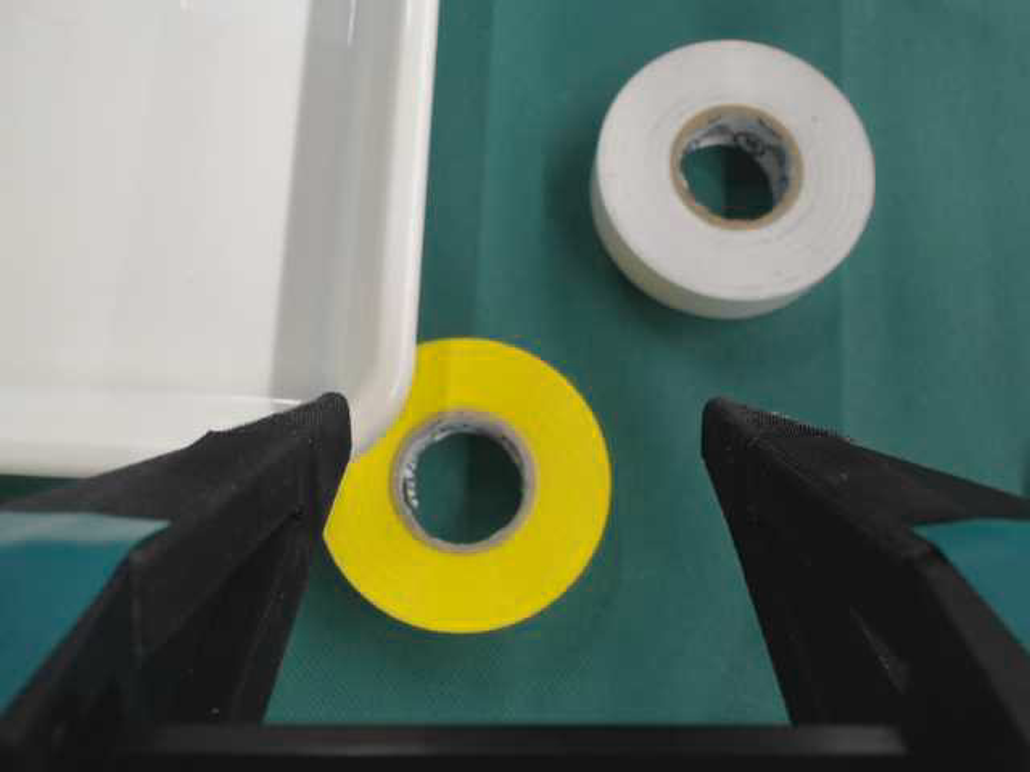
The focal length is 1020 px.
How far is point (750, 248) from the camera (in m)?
0.27
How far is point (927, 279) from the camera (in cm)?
29.3
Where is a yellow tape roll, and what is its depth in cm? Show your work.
Location: (485, 386)
Endpoints: (407, 621), (553, 369)
Apparent size = sqrt((553 - 407)**2 + (621 - 369)**2) = 291 px
Physical size ~ 7.3 cm
Distance from the camera = focal length * physical size / apparent size = 1020 * 7.3 / 291 = 25.6 cm
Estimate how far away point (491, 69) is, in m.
0.30
